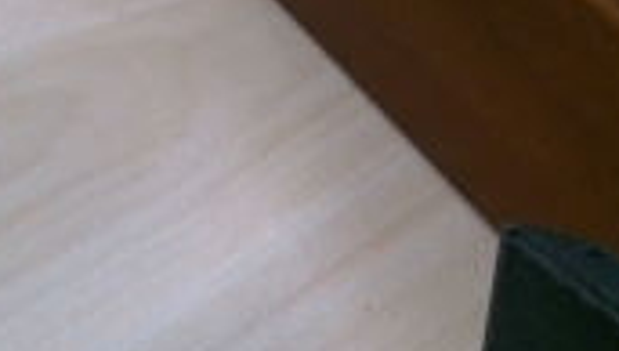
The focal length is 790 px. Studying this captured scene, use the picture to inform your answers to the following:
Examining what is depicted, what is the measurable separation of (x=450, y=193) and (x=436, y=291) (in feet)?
0.080

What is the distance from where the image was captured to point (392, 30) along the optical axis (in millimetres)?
172

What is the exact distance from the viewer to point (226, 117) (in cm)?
17.1

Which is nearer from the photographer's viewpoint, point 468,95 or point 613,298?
point 613,298

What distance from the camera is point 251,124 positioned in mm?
171

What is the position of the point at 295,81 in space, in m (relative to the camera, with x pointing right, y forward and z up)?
(-0.004, 0.182, 0.021)

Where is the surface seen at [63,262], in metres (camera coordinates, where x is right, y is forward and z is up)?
(-0.045, 0.139, -0.016)

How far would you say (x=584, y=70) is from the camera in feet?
0.473

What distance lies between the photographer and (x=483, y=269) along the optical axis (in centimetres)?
16.7

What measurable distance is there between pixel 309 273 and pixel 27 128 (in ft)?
0.209

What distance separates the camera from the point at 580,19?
0.464 feet

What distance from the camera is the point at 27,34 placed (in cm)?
16.8

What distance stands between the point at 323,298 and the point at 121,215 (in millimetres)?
42

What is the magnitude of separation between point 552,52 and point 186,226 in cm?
7.1

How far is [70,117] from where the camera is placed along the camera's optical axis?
0.159 metres

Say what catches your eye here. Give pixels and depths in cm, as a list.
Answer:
- box (548, 99): 15.1 cm

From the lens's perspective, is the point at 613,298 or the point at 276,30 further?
the point at 276,30

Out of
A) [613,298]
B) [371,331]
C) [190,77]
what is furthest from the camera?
[190,77]
